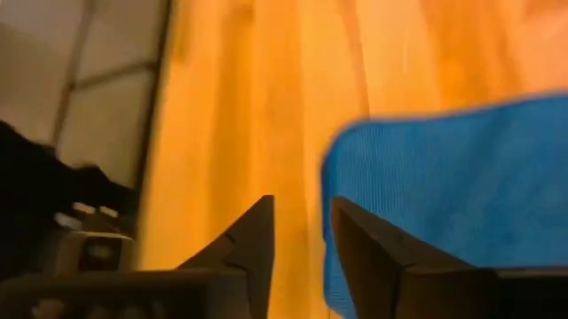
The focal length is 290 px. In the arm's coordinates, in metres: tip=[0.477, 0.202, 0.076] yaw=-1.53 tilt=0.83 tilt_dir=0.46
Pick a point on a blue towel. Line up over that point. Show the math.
Blue towel: pixel (458, 175)
Spot straight below the gripper: (351, 232)
Gap right in the image: about 0.063 m
Gap up in the image: about 0.028 m
Image right, in the arm's axes = (cos(yaw), sin(yaw)) = (cos(-1.53), sin(-1.53)) = (0.041, -0.999)
Image up, in the arm's axes = (-sin(yaw), cos(yaw)) = (0.999, 0.041)
Move = gap right * image right + gap up * image up = 0.063 * (0.041, -0.999) + 0.028 * (0.999, 0.041) = (0.031, -0.062) m
New position = tip + move = (0.477, 0.202) + (0.031, -0.062) = (0.508, 0.140) m
Distance to move = sqrt(0.031^2 + (-0.062)^2) = 0.069 m
Lined up to begin with (within 0.02 m)? 0.069 >= 0.02, so no
